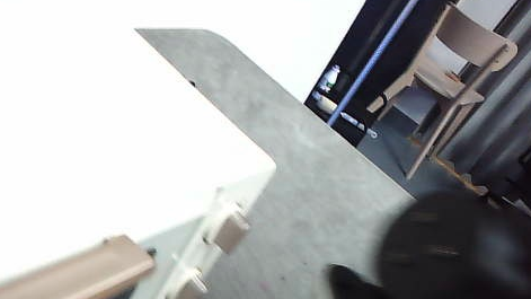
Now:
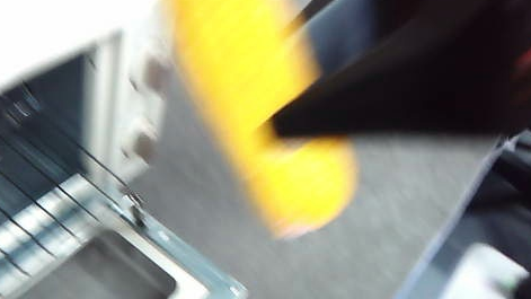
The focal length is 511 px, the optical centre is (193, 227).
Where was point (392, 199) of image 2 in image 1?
out of view
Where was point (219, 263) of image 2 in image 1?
out of view
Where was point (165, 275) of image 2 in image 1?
out of view
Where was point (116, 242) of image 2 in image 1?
out of view
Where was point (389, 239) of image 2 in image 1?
out of view
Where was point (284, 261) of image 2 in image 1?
out of view
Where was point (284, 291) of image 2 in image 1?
out of view
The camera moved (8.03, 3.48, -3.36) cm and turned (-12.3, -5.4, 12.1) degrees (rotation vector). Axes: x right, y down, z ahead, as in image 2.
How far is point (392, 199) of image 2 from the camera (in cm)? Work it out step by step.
In image 1: out of view, so can't triangulate
Estimated depth ≈ 59.9 cm
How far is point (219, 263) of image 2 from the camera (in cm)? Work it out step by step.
In image 1: out of view, so can't triangulate
Estimated depth ≈ 50.0 cm
